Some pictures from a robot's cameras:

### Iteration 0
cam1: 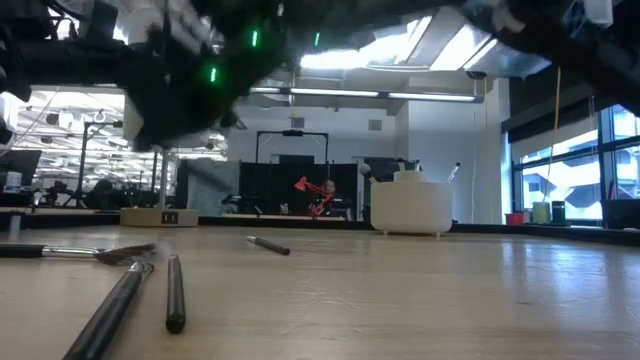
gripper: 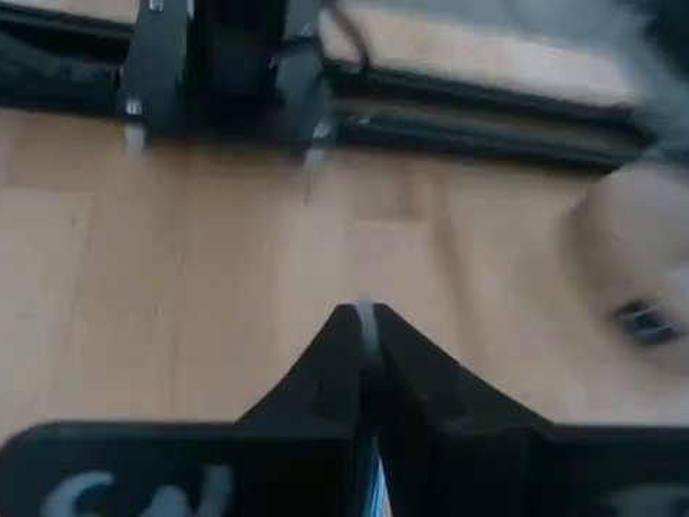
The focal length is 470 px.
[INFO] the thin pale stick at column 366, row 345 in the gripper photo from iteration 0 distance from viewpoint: 85 mm
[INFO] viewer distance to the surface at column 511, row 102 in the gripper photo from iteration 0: 375 mm

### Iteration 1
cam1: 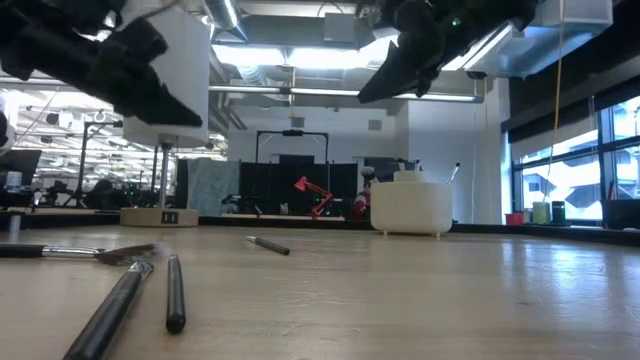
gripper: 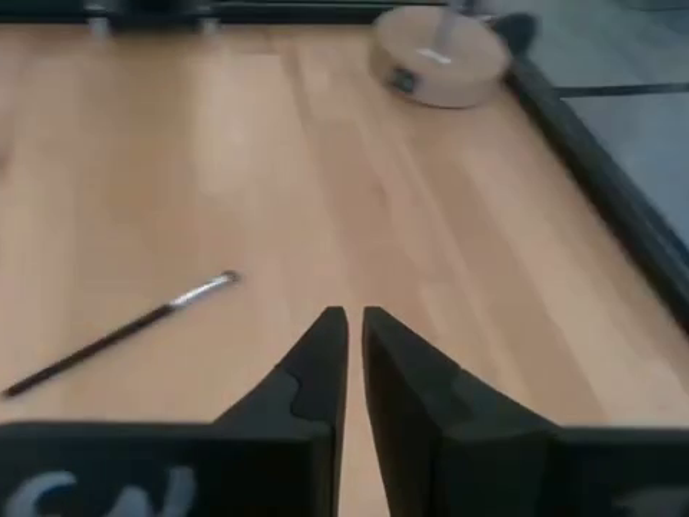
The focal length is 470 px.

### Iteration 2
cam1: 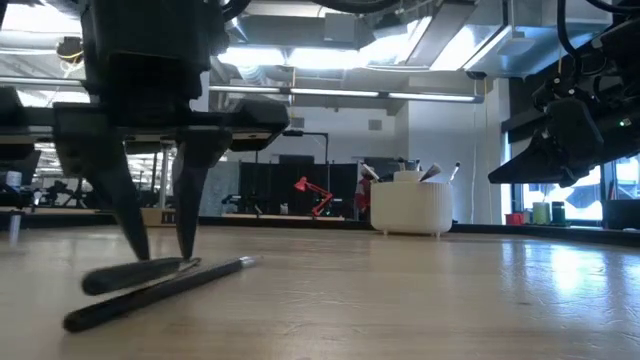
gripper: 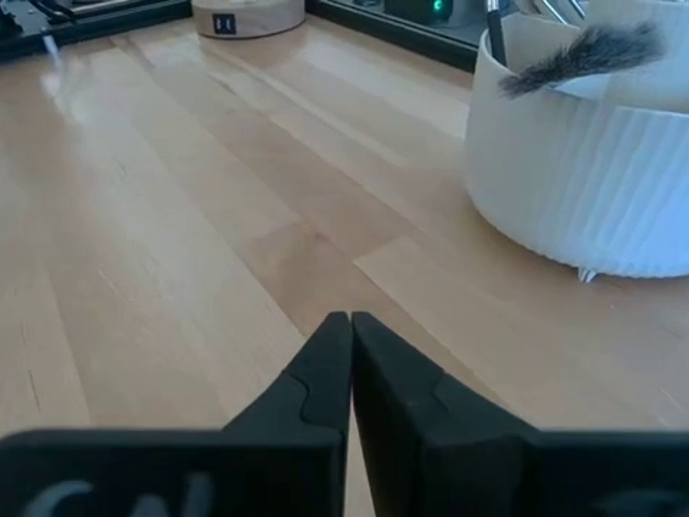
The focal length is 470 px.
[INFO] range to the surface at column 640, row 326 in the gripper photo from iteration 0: 278 mm
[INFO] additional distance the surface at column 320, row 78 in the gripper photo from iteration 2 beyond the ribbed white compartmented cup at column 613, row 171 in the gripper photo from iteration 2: 194 mm
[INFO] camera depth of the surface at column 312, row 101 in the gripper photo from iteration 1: 454 mm
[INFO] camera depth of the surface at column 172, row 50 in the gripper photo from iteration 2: 403 mm
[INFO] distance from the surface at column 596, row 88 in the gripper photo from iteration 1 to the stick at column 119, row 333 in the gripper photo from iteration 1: 2363 mm
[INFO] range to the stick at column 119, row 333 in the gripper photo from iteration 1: 275 mm
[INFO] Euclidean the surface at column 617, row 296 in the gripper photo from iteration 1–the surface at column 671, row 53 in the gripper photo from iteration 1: 2669 mm
